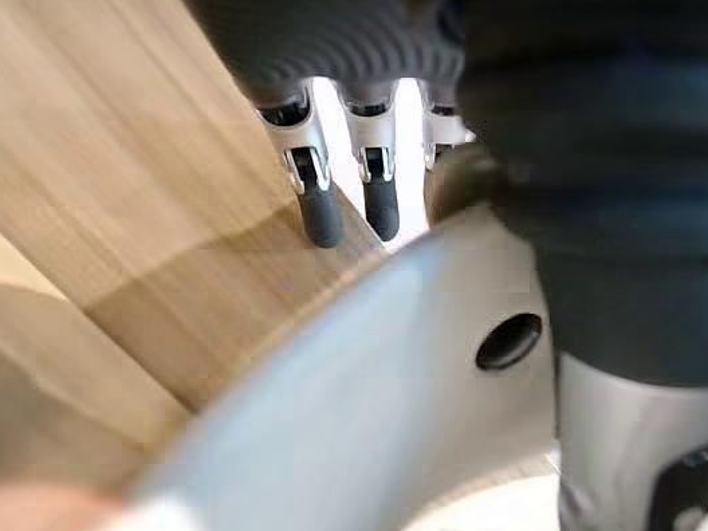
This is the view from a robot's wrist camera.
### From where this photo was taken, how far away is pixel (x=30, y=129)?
11.9 cm

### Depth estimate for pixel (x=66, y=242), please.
11.7 cm

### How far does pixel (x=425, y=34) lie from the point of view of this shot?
6.1 cm

